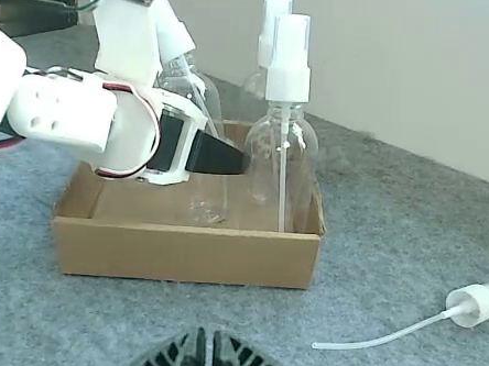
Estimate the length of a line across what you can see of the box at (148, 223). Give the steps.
True size: about 15.0 cm
Edges: (54, 217), (321, 235)
Apparent size = sqrt((321 - 54)^2 + (235 - 217)^2) = 268 px
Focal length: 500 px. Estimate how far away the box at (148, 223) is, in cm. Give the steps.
Distance from the camera = focal length * true size / apparent size = 500 * 15.0 / 268 = 28.0 cm
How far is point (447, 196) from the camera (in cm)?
41.2
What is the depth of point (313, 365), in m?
0.26
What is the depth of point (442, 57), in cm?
42.0
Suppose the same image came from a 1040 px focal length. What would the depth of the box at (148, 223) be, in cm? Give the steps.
Distance from the camera = focal length * true size / apparent size = 1040 * 15.0 / 268 = 58.2 cm
